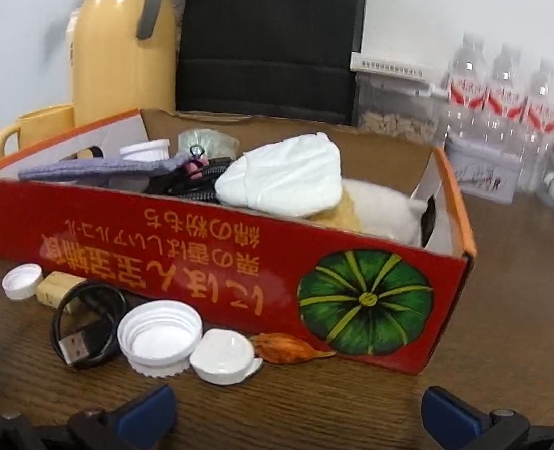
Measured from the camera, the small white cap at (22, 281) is 20.4 cm away.
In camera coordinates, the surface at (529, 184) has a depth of 50.4 cm.
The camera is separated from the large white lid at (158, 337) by 16.3 cm.
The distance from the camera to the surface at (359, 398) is 15.5 cm.
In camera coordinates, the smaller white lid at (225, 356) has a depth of 15.9 cm.
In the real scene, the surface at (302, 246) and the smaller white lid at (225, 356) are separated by 5.9 cm, point to point.
